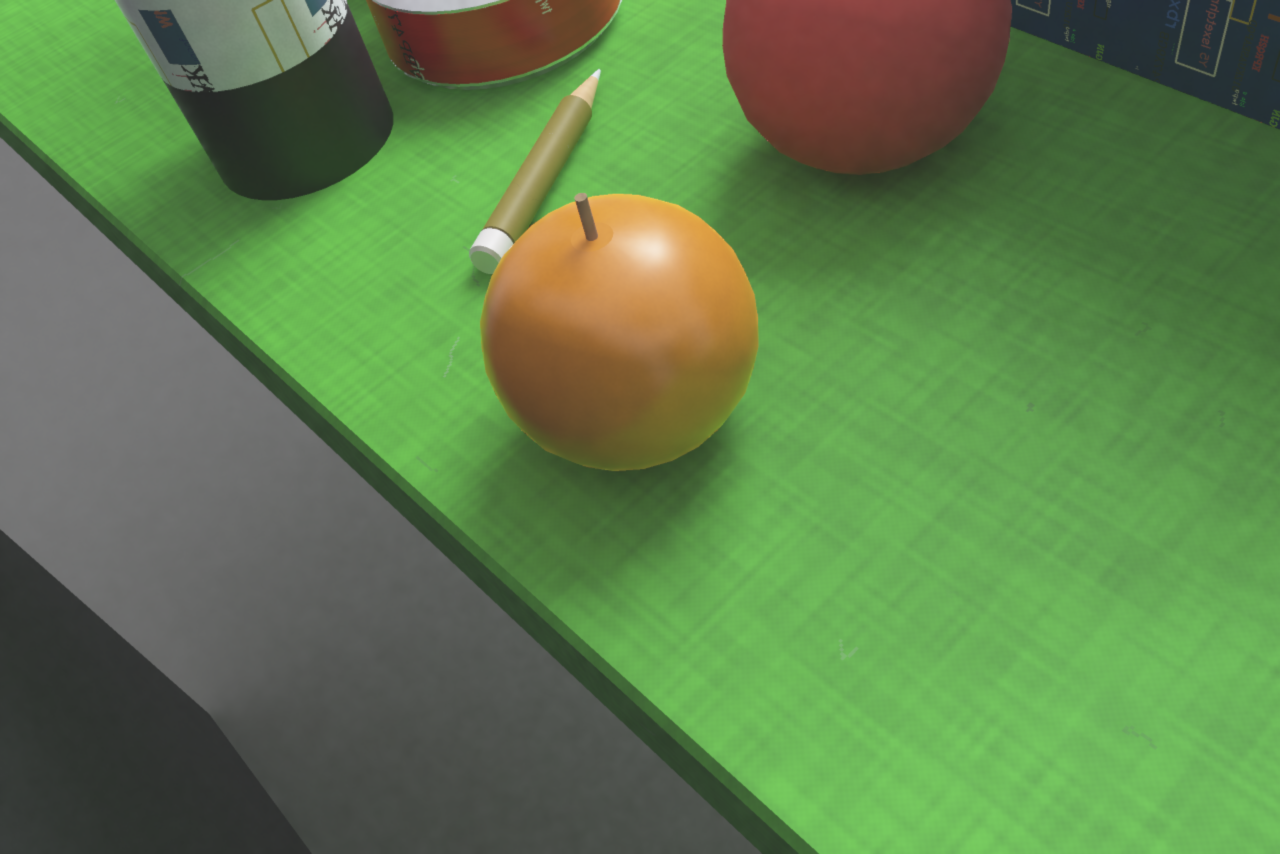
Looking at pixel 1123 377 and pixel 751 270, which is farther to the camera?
pixel 751 270

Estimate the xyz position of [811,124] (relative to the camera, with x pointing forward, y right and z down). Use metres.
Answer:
(0.269, 0.042, -0.074)

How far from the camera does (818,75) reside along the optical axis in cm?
25.9

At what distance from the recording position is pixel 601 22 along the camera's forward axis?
363mm

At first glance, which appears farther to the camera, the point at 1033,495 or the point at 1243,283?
the point at 1243,283

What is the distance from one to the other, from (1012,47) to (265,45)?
0.21 metres

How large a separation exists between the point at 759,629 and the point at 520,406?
66 millimetres

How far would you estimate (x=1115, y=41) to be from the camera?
304mm

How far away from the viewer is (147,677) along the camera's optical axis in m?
1.07

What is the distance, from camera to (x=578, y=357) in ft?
0.70

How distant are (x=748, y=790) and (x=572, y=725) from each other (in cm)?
101.5

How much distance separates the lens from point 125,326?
1755mm

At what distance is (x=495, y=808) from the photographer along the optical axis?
1136 mm

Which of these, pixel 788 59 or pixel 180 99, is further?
pixel 180 99

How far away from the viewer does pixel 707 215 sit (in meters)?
0.30

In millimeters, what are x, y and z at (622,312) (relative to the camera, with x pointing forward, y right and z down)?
(211, -3, -22)

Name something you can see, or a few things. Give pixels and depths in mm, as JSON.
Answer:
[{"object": "pen", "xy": [534, 177], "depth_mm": 312}]

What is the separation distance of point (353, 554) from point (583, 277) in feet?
4.04
